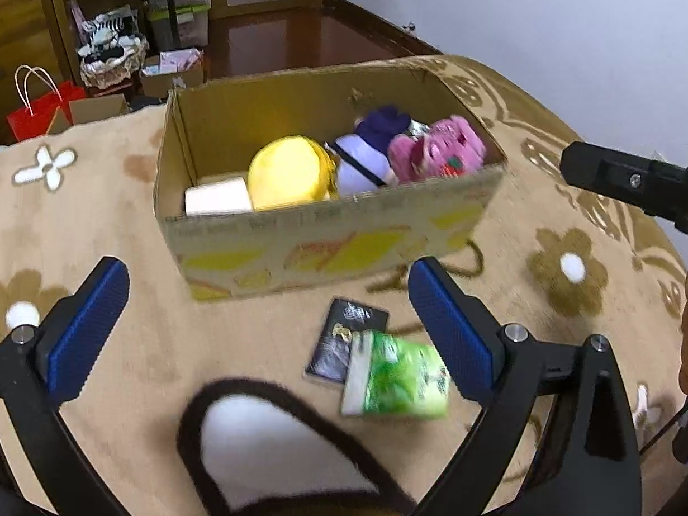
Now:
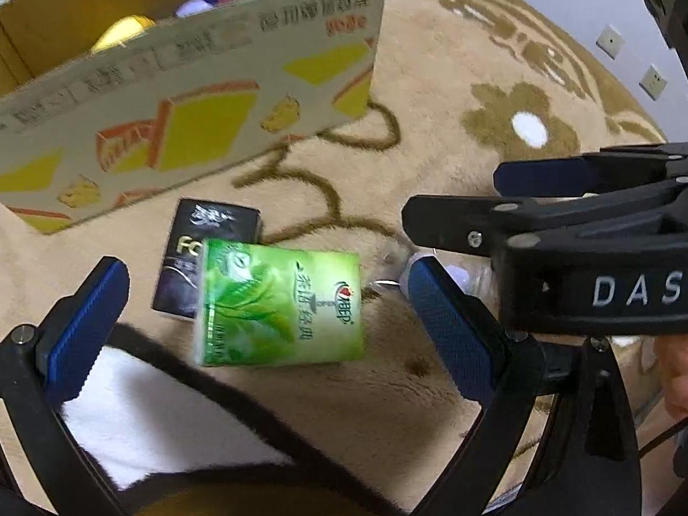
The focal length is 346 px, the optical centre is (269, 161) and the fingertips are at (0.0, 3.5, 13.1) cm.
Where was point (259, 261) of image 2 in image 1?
[401, 349]
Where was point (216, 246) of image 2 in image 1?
[378, 337]
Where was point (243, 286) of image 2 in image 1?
[391, 364]
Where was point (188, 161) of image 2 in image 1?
[342, 269]
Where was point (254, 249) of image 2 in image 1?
[398, 340]
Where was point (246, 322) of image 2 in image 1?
[391, 387]
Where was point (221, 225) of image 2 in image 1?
[365, 320]
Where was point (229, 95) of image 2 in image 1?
[391, 233]
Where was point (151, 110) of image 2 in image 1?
[342, 236]
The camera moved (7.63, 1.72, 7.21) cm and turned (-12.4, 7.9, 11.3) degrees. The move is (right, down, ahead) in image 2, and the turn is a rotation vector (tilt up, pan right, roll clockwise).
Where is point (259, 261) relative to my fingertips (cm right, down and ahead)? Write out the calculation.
Match in image 1: (401, 349)
Lens distortion: too large to triangulate
Depth by eye ≈ 13.8 cm
Right of the camera = (x - centre x) × depth / focal length = (259 - 269) × 13.8 / 346 = -0.4 cm
Down from the camera = (y - centre y) × depth / focal length = (261 - 161) × 13.8 / 346 = 4.0 cm
Offset = (right, down, depth) - fingertips = (-0.4, 4.0, 13.8) - (0.0, 3.5, 13.1) = (-0.4, 0.5, 0.7) cm
Between the fingers? maybe
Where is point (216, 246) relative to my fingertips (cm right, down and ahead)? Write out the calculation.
Match in image 1: (378, 337)
Lens distortion: too large to triangulate
Depth by eye ≈ 13.6 cm
Right of the camera = (x - centre x) × depth / focal length = (216 - 269) × 13.6 / 346 = -2.1 cm
Down from the camera = (y - centre y) × depth / focal length = (246 - 161) × 13.6 / 346 = 3.3 cm
Offset = (right, down, depth) - fingertips = (-2.1, 3.3, 13.6) - (0.0, 3.5, 13.1) = (-2.1, -0.2, 0.5) cm
Between the fingers? maybe
